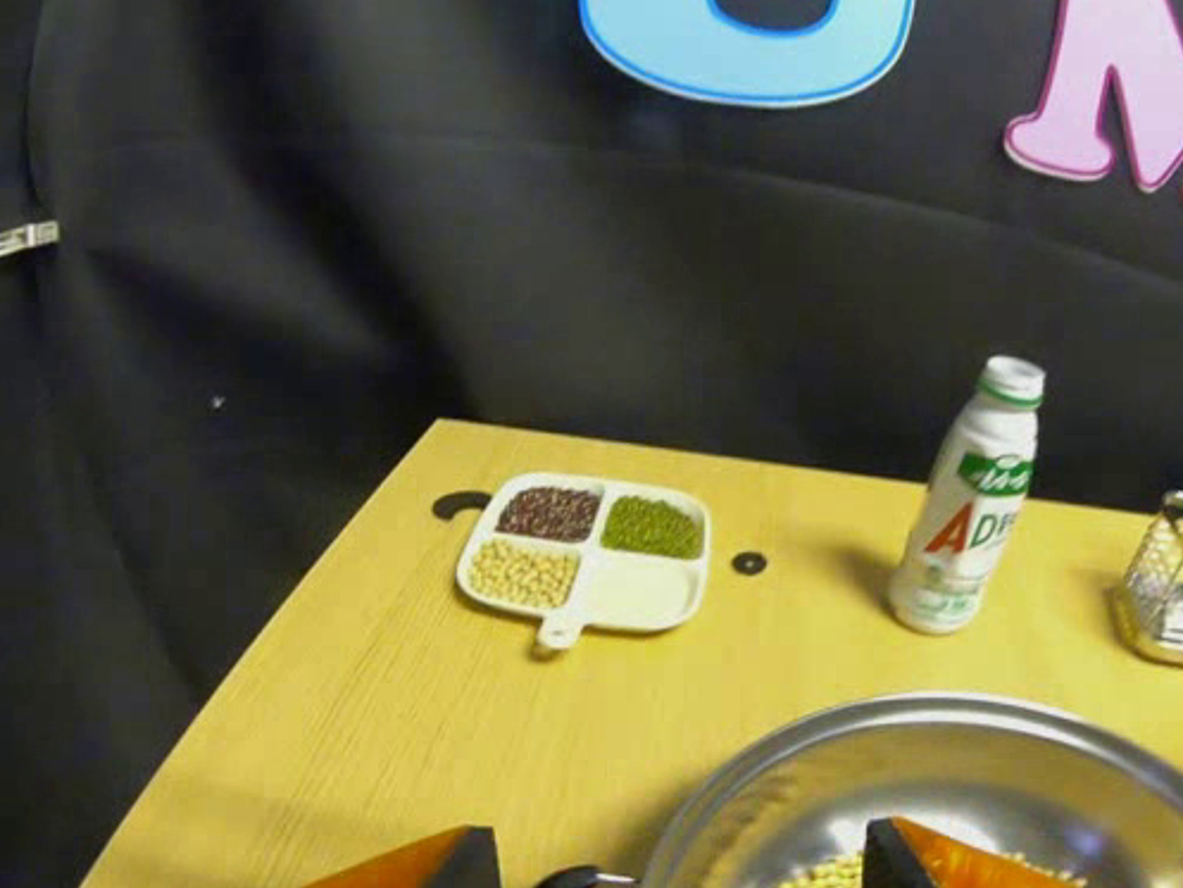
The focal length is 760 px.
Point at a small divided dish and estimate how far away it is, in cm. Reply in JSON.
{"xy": [572, 560], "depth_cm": 48.0}
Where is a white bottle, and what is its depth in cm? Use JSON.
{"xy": [984, 458], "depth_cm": 42.0}
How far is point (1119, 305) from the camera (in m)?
0.66
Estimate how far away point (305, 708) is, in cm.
34.3
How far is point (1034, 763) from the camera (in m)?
0.31
